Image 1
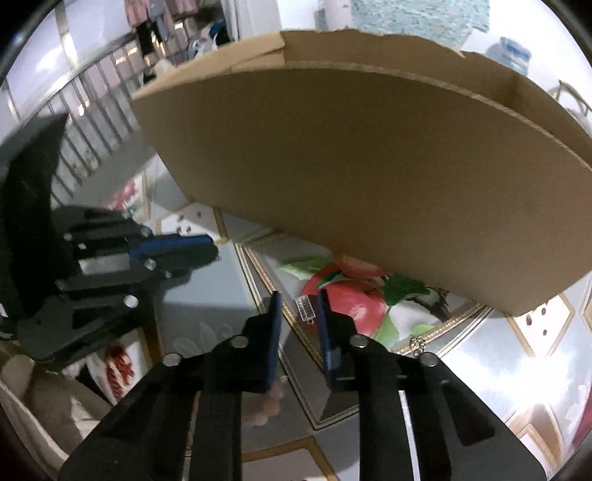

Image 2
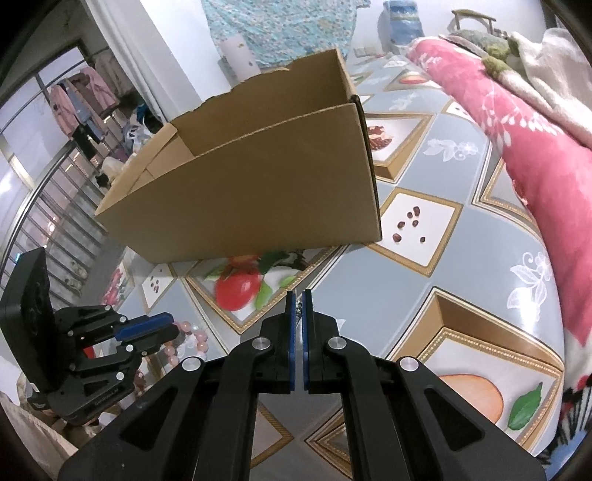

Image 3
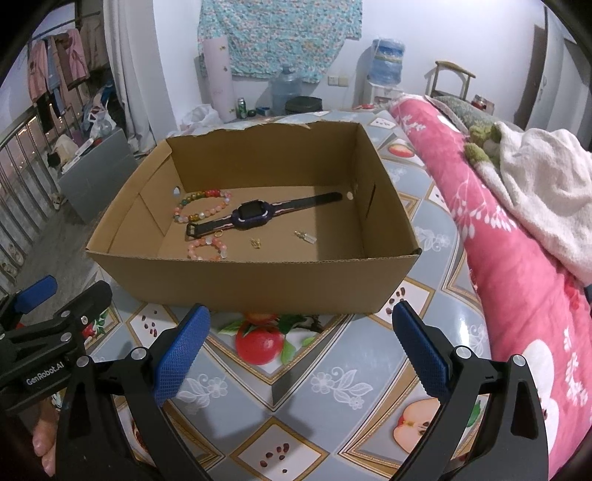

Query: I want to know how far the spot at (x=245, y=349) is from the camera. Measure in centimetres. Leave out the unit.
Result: 21.2
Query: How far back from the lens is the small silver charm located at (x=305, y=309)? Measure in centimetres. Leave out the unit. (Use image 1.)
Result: 13.0
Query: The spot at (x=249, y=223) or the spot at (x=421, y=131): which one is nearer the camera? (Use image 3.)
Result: spot at (x=249, y=223)
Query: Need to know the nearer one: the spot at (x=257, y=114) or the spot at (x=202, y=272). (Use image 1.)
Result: spot at (x=257, y=114)
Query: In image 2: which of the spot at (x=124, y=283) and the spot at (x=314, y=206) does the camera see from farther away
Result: spot at (x=124, y=283)
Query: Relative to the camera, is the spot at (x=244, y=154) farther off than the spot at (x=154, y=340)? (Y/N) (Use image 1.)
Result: N
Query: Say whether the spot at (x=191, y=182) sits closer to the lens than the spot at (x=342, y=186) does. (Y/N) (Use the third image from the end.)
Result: N
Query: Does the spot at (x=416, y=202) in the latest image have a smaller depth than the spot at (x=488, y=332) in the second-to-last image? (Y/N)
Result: N
